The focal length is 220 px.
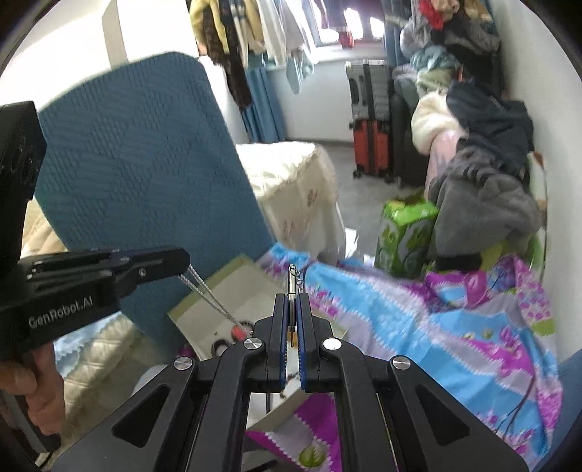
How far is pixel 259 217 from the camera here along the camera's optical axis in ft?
1.563

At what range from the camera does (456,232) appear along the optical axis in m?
0.477

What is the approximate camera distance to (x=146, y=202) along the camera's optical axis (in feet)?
0.938

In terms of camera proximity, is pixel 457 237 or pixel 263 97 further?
pixel 263 97

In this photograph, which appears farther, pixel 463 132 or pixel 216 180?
pixel 463 132

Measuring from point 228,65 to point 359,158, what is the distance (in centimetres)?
112.0

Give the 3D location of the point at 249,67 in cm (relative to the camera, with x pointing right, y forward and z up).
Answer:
(-30.5, 132.1, 136.1)

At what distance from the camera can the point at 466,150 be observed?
0.483 m

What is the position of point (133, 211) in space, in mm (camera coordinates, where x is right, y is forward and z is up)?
(-232, 272, 46)

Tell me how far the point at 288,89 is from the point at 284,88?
44mm

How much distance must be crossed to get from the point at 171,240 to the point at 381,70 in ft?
4.571

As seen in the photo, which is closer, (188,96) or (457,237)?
(188,96)

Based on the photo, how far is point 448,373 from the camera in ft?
0.799

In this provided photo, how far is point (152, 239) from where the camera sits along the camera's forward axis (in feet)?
1.001

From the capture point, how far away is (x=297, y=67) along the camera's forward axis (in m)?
1.217

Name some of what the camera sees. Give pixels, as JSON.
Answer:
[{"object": "metal clasp", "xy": [292, 281]}, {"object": "chain necklace", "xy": [207, 296]}]

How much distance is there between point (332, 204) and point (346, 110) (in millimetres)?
1581

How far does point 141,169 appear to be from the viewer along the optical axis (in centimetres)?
26.7
